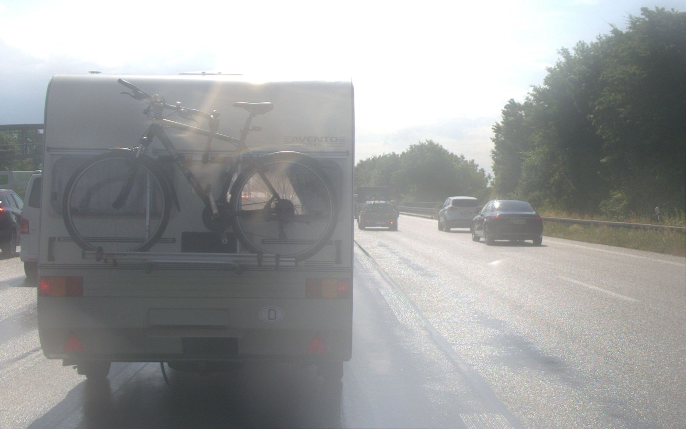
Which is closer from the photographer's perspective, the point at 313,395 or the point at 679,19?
the point at 313,395

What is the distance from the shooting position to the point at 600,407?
8.91 m

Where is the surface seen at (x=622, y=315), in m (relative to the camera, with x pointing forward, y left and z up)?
(16.06, -3.70, -1.37)

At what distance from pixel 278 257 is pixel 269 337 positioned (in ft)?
1.73

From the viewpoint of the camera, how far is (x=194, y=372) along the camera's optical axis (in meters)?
8.38

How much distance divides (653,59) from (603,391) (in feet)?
126

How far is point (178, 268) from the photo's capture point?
767cm

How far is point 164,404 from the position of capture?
845 cm

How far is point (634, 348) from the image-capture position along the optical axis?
12553 millimetres

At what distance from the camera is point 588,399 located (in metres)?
9.35

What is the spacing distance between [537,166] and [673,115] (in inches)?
1261

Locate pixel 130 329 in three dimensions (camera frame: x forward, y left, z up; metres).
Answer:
(8.10, 1.39, -0.78)

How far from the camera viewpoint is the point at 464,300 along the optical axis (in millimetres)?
18261

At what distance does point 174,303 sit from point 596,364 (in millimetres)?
4811

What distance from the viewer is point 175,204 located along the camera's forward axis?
800cm

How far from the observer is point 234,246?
793 centimetres

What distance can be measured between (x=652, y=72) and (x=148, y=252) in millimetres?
41035

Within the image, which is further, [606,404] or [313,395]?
[606,404]

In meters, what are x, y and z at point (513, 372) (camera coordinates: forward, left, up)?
(10.80, -1.53, -1.42)

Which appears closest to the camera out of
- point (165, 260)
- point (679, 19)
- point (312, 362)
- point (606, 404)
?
point (165, 260)

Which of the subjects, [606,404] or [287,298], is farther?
[606,404]

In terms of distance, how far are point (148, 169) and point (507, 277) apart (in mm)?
16164

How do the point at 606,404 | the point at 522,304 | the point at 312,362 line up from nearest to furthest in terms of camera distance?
the point at 312,362 → the point at 606,404 → the point at 522,304
